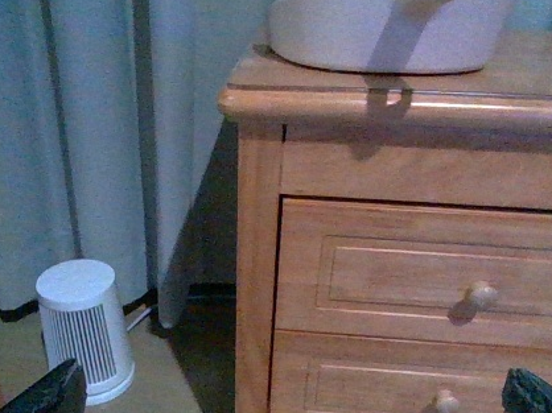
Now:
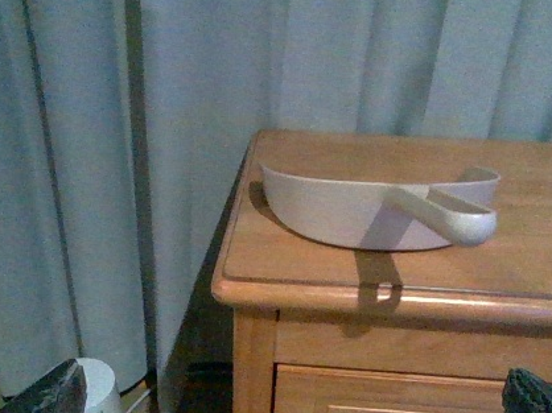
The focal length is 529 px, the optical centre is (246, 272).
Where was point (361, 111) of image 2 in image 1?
hidden
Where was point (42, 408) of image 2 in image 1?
on the gripper
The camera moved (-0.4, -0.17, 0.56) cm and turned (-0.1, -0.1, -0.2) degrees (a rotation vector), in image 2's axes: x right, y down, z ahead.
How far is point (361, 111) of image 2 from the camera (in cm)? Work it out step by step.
In image 1: hidden, so can't triangulate
Depth by eye ≈ 70.7 cm
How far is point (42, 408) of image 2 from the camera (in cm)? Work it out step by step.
In image 1: it moves with the camera, so can't triangulate
Depth by eye ≈ 8.4 cm
